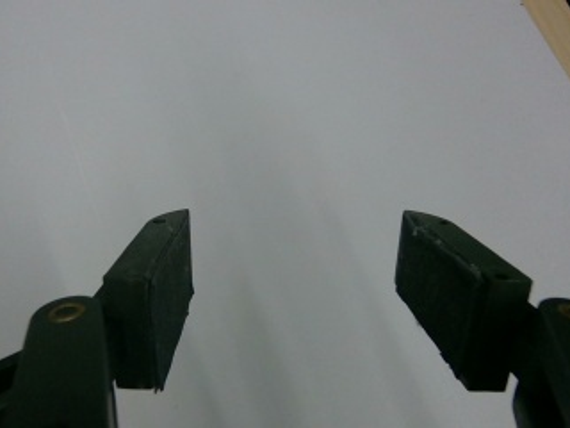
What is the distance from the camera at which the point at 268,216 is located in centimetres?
21.4

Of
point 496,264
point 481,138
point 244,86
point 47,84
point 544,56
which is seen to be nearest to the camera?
point 496,264

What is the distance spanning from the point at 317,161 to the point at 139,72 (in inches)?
4.49

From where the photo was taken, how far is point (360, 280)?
222 mm

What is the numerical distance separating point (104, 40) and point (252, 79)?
0.09 metres

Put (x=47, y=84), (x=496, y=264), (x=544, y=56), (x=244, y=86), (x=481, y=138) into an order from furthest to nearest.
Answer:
(x=544, y=56) → (x=481, y=138) → (x=244, y=86) → (x=47, y=84) → (x=496, y=264)

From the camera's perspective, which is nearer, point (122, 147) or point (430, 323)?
point (430, 323)

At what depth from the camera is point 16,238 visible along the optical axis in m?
0.17

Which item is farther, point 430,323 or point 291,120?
point 291,120

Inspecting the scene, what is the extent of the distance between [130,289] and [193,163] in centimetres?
14.7

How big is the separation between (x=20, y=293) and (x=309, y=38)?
22.3 cm

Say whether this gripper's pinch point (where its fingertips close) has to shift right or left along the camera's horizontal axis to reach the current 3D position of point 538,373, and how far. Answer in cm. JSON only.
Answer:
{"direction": "right", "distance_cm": 4.1}

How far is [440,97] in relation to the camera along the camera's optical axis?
283 millimetres

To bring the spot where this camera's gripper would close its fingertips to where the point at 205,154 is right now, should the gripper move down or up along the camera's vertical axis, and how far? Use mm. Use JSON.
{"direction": "up", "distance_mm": 39}

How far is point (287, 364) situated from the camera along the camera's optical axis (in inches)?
7.70

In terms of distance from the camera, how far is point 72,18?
0.681 ft

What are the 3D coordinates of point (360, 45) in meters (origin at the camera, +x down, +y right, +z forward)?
(-0.117, 0.052, 0.272)

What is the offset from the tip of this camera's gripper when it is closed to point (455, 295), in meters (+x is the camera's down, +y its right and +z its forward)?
(0.010, 0.032, -0.033)

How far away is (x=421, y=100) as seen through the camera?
275 mm

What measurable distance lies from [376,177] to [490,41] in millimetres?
172

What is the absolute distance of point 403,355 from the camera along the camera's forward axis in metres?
0.22

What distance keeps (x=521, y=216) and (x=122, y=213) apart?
25.9 cm

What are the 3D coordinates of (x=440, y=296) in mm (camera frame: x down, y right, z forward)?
(18, 33, 85)

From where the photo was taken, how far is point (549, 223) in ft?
0.93

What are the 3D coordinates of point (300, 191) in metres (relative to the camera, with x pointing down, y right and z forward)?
(-0.013, 0.008, 0.225)

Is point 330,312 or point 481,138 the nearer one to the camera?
point 330,312

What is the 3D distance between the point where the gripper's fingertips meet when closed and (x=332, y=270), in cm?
11.1
